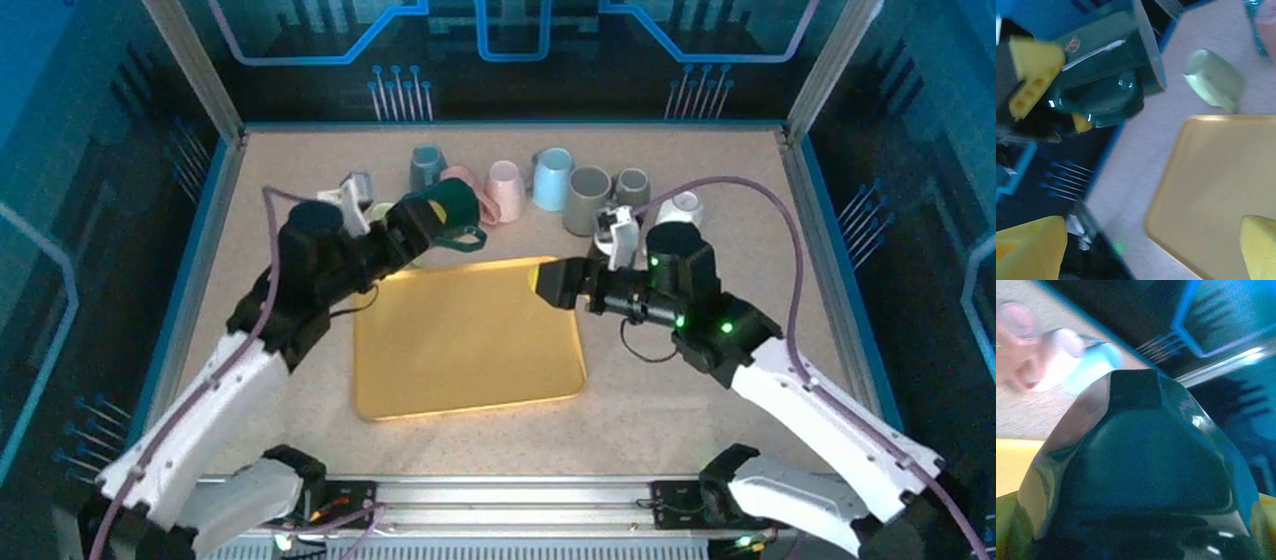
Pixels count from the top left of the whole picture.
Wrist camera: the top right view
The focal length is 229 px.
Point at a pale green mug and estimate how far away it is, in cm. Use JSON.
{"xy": [1215, 79], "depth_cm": 39.6}
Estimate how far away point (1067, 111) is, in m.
0.191
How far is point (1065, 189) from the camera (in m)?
0.742
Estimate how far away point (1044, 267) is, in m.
0.076
